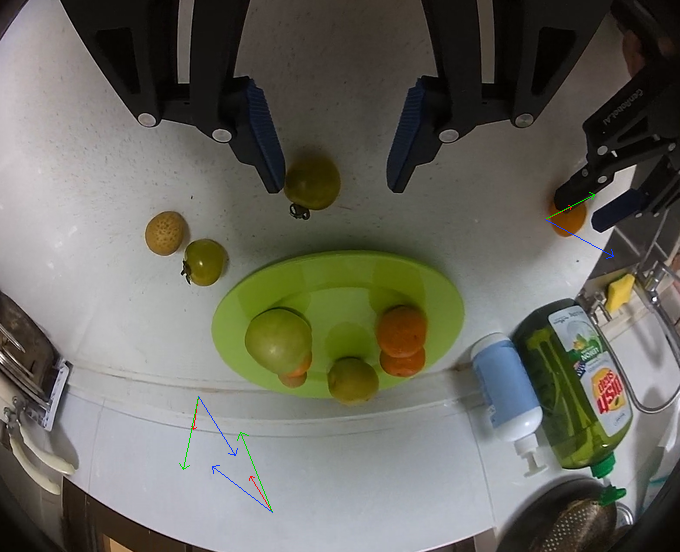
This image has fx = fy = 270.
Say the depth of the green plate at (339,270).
17.2 centimetres.
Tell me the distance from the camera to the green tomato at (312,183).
12.1 centimetres.
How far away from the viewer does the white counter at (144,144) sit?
11.1 centimetres.
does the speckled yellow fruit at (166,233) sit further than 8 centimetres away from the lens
Yes.
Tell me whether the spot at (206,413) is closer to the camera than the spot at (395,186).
No.
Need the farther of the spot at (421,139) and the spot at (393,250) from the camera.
The spot at (393,250).
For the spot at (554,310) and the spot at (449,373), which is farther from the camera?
The spot at (449,373).
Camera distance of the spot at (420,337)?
19.9 centimetres.
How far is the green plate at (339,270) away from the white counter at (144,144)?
14.7 centimetres.
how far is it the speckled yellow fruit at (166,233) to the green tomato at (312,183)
9.3 centimetres.
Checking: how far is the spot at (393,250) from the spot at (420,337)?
7.3 centimetres.
